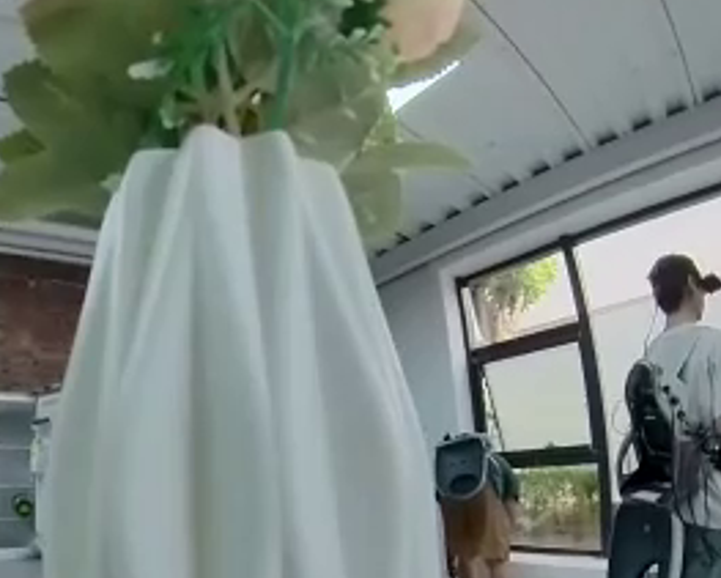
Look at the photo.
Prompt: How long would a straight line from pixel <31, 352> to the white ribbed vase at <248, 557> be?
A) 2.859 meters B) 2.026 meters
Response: A

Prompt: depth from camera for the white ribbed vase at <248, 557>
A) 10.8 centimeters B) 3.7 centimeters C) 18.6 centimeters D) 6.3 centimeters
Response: D

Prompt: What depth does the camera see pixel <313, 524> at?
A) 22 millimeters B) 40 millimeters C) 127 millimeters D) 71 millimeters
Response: D

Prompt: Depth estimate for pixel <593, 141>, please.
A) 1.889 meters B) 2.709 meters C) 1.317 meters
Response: B

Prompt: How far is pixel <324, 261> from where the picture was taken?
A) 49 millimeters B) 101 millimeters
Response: B

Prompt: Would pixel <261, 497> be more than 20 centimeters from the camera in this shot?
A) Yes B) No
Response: B

